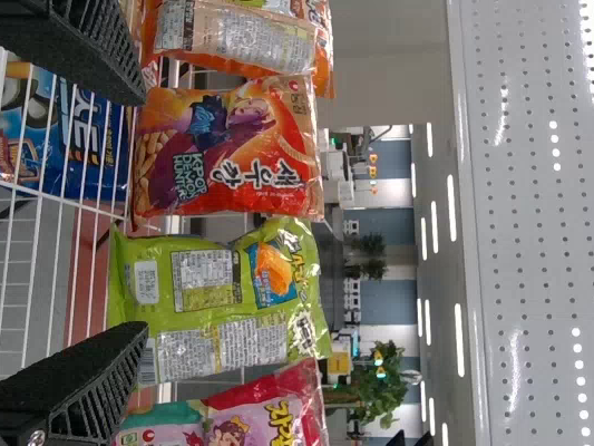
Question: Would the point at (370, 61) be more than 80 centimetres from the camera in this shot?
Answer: yes

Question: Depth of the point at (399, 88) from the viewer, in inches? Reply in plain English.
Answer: The distance from the camera to the point at (399, 88) is 76.1 inches.

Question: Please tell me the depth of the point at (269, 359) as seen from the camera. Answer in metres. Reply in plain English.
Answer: The distance from the camera to the point at (269, 359) is 0.455 metres.

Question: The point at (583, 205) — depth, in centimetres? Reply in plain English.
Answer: The camera sees the point at (583, 205) at a depth of 44.6 centimetres.

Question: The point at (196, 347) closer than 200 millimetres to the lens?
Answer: no

